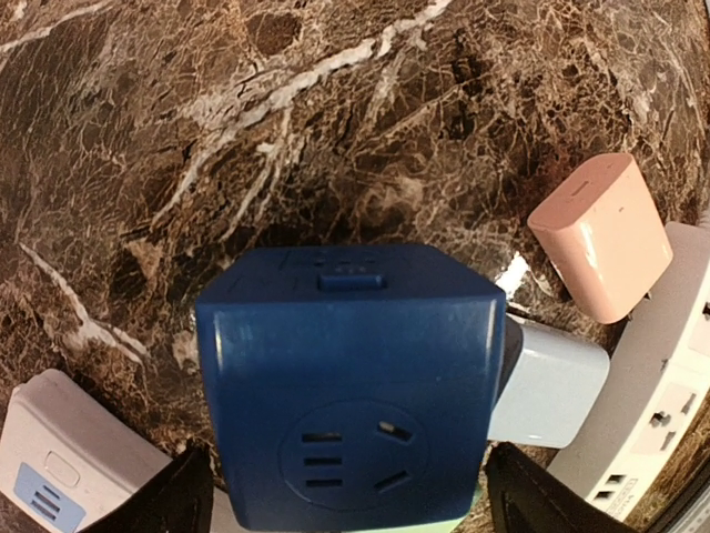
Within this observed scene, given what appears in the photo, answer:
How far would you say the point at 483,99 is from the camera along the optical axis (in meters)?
0.113

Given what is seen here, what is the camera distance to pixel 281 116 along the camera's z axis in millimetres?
111

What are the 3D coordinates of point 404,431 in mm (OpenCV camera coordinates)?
(12, 32, 70)

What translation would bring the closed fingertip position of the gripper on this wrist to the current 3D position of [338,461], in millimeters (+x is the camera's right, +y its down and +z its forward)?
(-4, -15, -22)

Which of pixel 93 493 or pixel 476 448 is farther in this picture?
pixel 93 493

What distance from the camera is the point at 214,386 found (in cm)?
6.5

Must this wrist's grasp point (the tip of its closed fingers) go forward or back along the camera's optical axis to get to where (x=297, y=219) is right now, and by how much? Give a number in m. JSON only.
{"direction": "forward", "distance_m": 0.026}

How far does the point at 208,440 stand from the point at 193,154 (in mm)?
107

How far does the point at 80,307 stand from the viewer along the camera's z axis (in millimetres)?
120

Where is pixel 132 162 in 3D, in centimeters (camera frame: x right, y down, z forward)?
(-7.1, -3.5, 11.1)

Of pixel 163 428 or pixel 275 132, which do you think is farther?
pixel 163 428

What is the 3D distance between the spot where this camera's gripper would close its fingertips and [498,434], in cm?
5.2

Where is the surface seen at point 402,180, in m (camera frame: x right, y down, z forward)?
(0.018, -0.028, 0.118)

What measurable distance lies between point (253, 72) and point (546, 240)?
0.351ft

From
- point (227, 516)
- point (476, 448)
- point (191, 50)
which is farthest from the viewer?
point (227, 516)

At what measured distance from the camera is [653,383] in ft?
0.361

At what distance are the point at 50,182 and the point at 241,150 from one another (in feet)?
0.253

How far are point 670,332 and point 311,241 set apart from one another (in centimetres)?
14.2

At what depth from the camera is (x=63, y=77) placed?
0.333 feet

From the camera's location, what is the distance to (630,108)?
4.53 inches

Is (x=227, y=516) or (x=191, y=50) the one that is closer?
(x=191, y=50)

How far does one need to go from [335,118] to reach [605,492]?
18.8 centimetres

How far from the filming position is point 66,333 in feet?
0.401

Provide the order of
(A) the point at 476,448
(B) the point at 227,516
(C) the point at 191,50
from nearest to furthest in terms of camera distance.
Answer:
(A) the point at 476,448
(C) the point at 191,50
(B) the point at 227,516

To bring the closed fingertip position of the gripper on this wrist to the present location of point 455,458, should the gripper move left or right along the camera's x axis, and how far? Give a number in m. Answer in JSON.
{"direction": "right", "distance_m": 0.021}

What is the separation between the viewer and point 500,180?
11.9cm

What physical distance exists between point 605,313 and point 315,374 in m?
0.101
